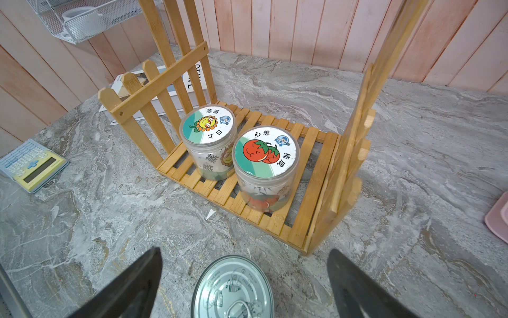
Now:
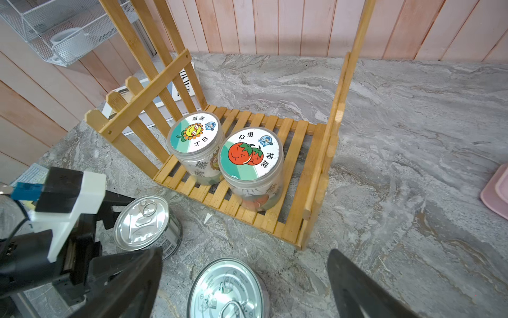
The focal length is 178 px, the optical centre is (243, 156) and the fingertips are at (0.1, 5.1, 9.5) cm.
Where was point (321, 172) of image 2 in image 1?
[347, 176]
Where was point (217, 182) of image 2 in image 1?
[223, 178]
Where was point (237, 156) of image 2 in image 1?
[252, 152]
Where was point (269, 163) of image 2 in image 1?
[285, 163]
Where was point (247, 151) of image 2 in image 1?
[263, 149]
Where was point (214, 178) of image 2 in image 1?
[221, 174]
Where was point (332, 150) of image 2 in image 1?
[364, 153]
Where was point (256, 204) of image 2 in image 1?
[265, 204]
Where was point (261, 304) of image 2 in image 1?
[270, 306]
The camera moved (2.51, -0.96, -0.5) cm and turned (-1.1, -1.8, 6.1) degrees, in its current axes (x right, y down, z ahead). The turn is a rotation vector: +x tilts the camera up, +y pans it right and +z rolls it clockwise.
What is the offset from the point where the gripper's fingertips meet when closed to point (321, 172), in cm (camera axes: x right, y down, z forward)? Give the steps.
In image 1: (347, 176)
Lens distortion: small
Corrected for the turn = (347, 176) rotated by (1.1, 1.8, -6.1) degrees = (356, 161)
Shift in x = 356 - 321 = 35 px
Pixels from centre = 356 - 243 = 113 px
Depth = (focal length * move right - pixels from centre * move ahead) / shift = (178 * 2.51 - 113 * (-0.5)) / 35 = (446.78 - (-56.5)) / 35 = 503.28 / 35 = 14.4 cm
Right of the camera = (x - centre x) * depth / focal length = (321 - 243) * 14.4 / 178 = 6.3 cm
Down from the camera = (y - centre y) * depth / focal length = (172 - 156) * 14.4 / 178 = 1.3 cm
Offset = (right, down, depth) - fingertips = (6.3, 1.3, 14.4) - (0.1, 5.1, 9.5) = (6.2, -3.8, 4.9) cm
If I closed now, would that point be between the fingertips? no
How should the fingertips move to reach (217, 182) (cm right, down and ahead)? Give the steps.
In image 1: (223, 178)
Lens distortion: small
Corrected for the turn = (223, 178) rotated by (1.1, 1.8, -6.1) degrees = (231, 176)
Shift in x = 231 - 217 = 14 px
Pixels from centre = 231 - 243 = -12 px
Depth = (focal length * move right - pixels from centre * move ahead) / shift = (178 * 2.51 - (-12) * (-0.5)) / 14 = (446.78 - 6) / 14 = 440.78 / 14 = 31.5 cm
Right of the camera: about -4.7 cm
Down from the camera: about 4.2 cm
Offset = (right, down, depth) - fingertips = (-4.7, 4.2, 31.5) - (0.1, 5.1, 9.5) = (-4.8, -0.9, 22.0) cm
If I closed now, would that point be between the fingertips? no
